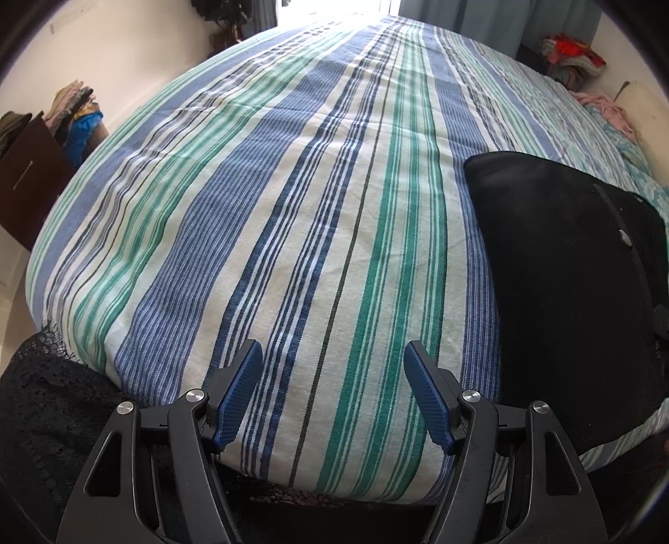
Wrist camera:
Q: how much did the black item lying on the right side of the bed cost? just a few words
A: can't tell from the photo
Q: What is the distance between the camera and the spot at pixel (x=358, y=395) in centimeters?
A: Measured from the camera, the spot at pixel (x=358, y=395) is 11.9 centimetres away.
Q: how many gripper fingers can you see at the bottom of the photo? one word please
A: two
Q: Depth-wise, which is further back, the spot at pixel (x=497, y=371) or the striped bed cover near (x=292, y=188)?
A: Seen from the camera, of the spot at pixel (x=497, y=371) and the striped bed cover near (x=292, y=188) the further one is the striped bed cover near (x=292, y=188).
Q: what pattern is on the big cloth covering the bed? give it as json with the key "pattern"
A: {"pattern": "stripes"}
